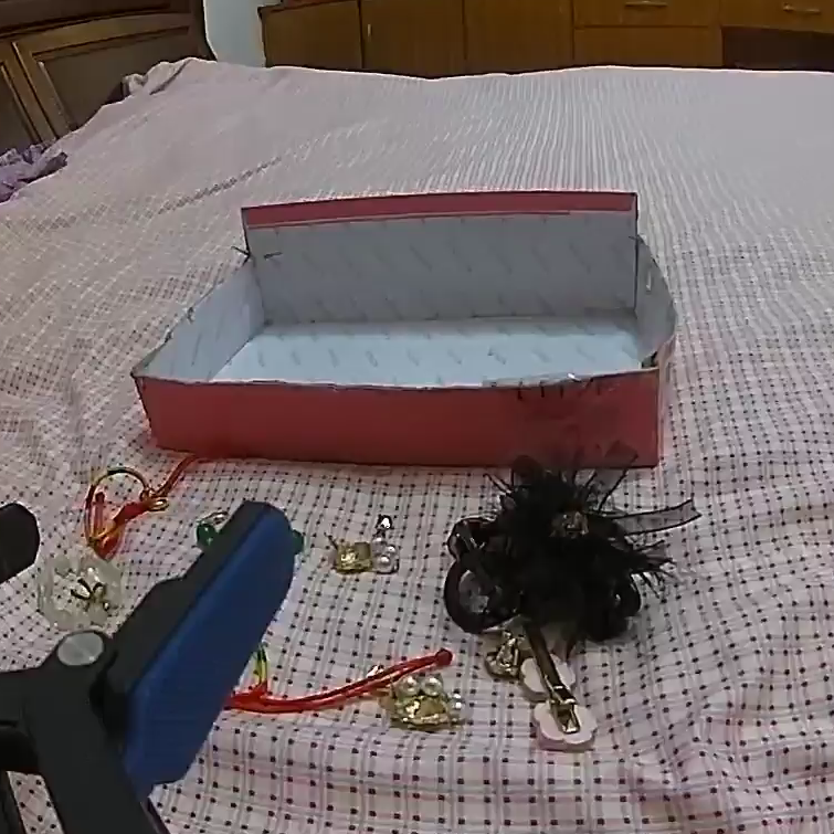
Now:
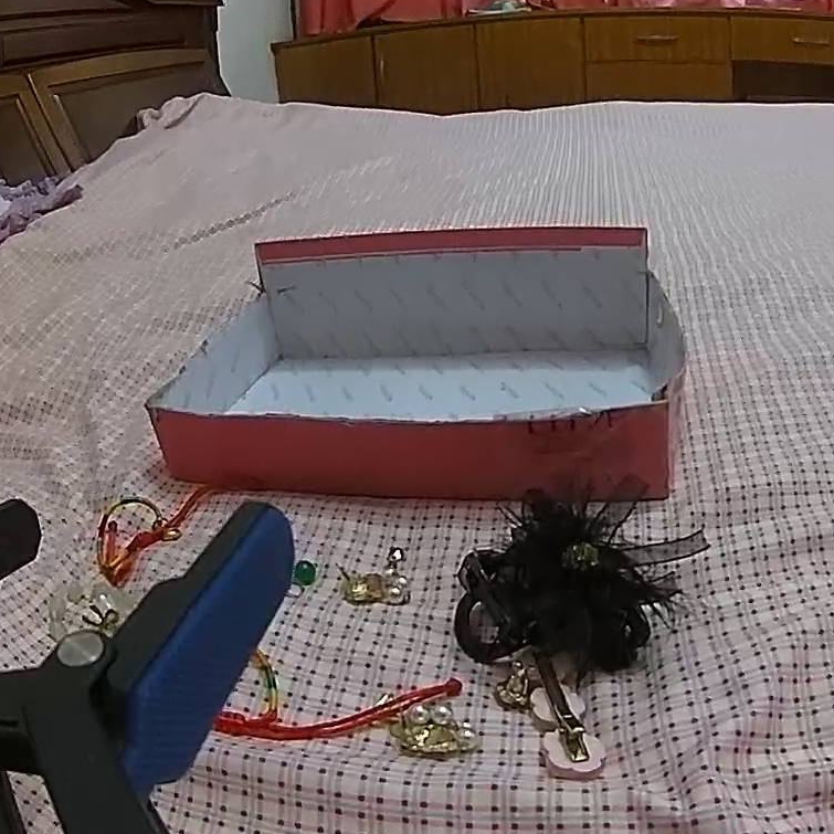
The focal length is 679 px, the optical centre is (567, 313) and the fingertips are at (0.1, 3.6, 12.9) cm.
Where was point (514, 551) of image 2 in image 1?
[503, 519]
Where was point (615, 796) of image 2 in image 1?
[607, 769]
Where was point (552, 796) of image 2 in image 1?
[544, 769]
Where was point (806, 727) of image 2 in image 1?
[797, 699]
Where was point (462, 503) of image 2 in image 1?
[450, 469]
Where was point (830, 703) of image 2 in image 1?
[820, 675]
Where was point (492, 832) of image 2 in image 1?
[484, 805]
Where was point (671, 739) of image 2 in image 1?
[662, 710]
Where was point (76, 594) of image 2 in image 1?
[64, 568]
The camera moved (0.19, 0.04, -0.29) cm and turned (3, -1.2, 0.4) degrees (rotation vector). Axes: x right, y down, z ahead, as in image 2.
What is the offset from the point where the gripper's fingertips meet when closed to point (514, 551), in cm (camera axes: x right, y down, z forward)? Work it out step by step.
Same point in image 1: (503, 519)
Lens distortion: small
Without the rotation = (503, 519) rotated by (-3, 1.2, -0.4) degrees = (518, 558)
Parallax in y = 558 - 551 = 7 px, too small to triangulate
Estimated depth ≈ 24.1 cm
Right of the camera ≈ -2.0 cm
Down from the camera ≈ 8.8 cm
From the fingertips = (right, down, depth) - fingertips = (-2.0, 8.8, 24.1) - (0.1, 3.6, 12.9) = (-2.1, 5.2, 11.2) cm
Between the fingers? no
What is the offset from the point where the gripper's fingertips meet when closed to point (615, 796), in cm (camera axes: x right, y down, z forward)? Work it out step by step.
Same point in image 1: (607, 769)
Lens distortion: too large to triangulate
Estimated depth ≈ 15.1 cm
Right of the camera ≈ 1.3 cm
Down from the camera ≈ 13.2 cm
From the fingertips = (right, down, depth) - fingertips = (1.3, 13.2, 15.1) - (0.1, 3.6, 12.9) = (1.2, 9.6, 2.2) cm
Between the fingers? no
